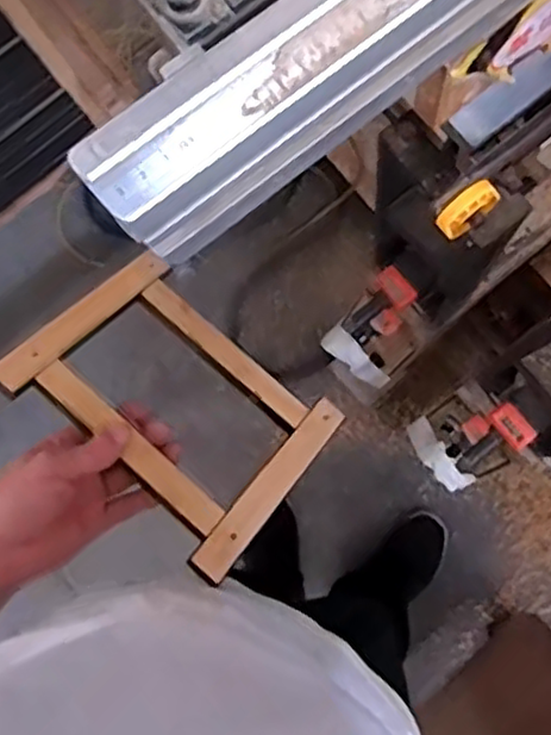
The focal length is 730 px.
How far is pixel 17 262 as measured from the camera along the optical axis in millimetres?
1700

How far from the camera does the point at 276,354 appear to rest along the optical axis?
61.16 inches

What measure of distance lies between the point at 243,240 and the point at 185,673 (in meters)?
1.246

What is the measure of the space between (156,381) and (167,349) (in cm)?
6.9

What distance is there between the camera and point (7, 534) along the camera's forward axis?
1.789ft

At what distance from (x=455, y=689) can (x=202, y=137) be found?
1352mm

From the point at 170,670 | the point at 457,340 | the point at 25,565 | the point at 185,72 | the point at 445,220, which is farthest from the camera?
the point at 457,340

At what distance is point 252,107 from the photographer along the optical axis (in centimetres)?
26.0

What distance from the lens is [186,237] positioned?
31.4 centimetres

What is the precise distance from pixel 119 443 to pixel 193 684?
229mm

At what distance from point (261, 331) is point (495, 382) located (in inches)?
26.64

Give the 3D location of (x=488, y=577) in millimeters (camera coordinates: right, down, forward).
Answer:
(412, 393, 1465)

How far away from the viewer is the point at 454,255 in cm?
81.1

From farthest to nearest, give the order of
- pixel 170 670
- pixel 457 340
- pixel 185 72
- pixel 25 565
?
pixel 457 340, pixel 25 565, pixel 170 670, pixel 185 72

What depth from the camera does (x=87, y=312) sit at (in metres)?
0.642

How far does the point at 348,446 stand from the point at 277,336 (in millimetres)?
267

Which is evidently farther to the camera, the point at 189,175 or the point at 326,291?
the point at 326,291

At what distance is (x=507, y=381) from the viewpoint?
967mm

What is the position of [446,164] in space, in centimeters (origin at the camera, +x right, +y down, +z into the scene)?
(14.1, -16.6, 57.6)

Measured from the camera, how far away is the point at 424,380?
59.87 inches

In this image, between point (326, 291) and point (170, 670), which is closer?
point (170, 670)

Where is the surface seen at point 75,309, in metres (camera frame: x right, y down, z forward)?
(-0.168, -0.052, 0.639)

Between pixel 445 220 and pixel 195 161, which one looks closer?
pixel 195 161
